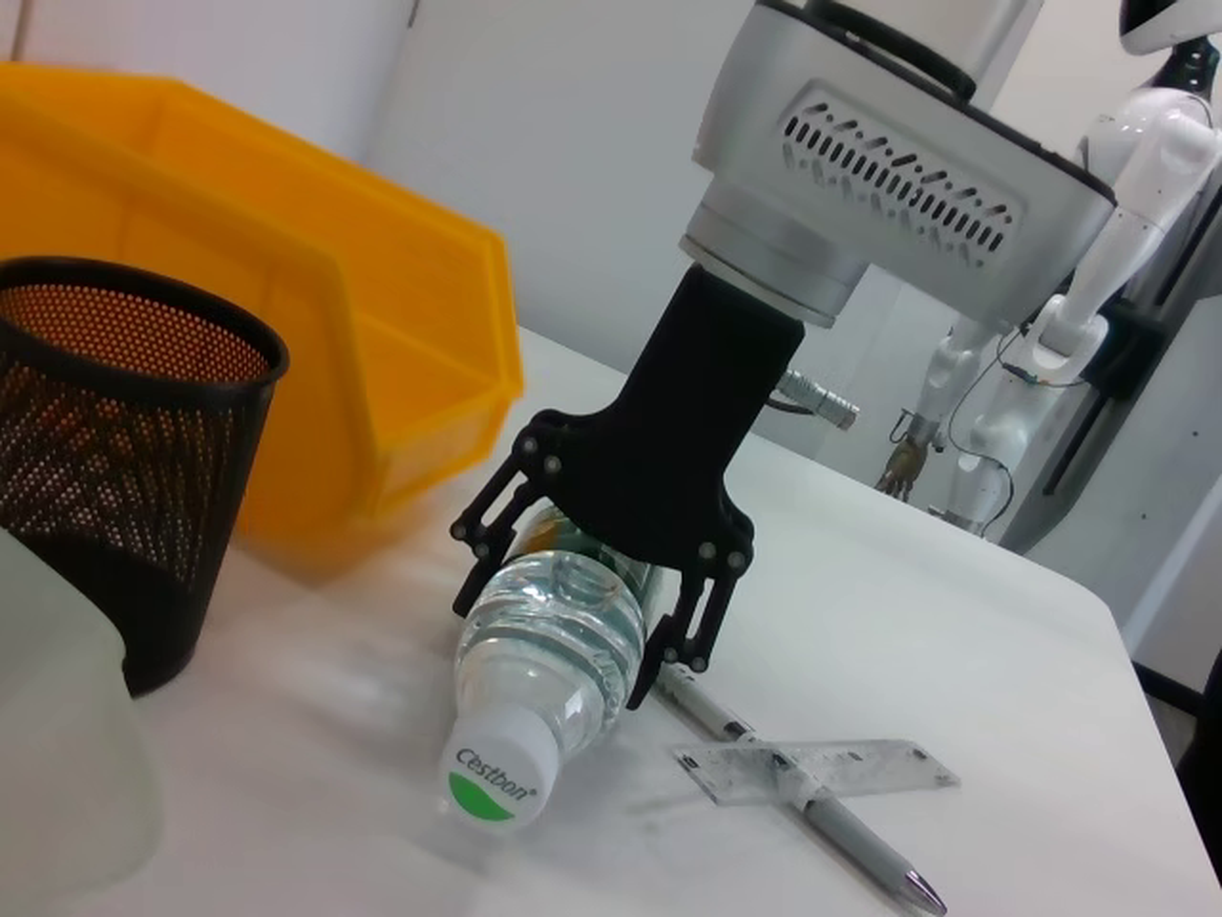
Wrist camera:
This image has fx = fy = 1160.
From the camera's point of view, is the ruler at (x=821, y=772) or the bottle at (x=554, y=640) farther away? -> the ruler
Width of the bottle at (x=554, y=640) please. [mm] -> 55 millimetres
